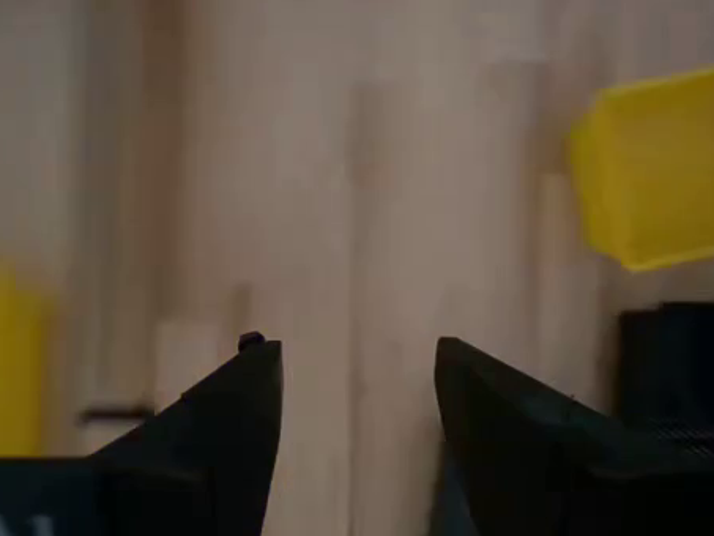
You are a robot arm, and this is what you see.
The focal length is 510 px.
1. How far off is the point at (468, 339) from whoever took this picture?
Depth: 37.2 centimetres.
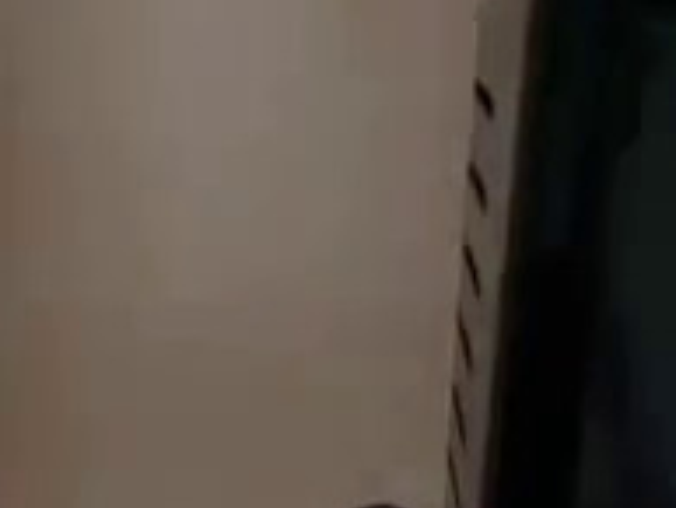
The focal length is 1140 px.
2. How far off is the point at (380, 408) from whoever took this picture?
Depth: 29.4 centimetres.
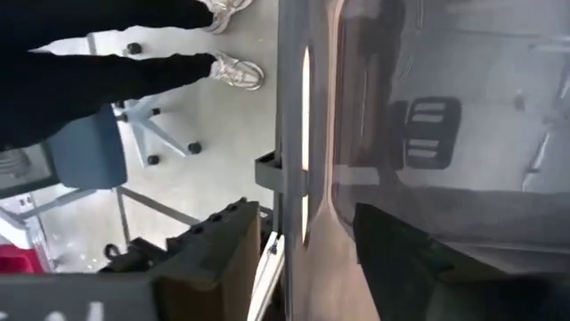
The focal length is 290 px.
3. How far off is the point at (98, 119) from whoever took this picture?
Depth: 112.8 centimetres.
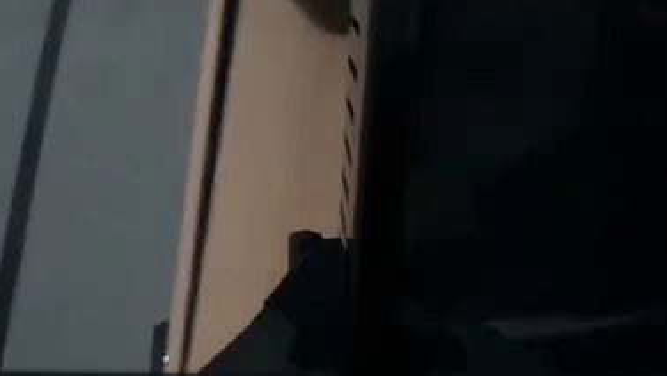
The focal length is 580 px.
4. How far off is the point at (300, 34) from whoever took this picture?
Depth: 26.5 centimetres.
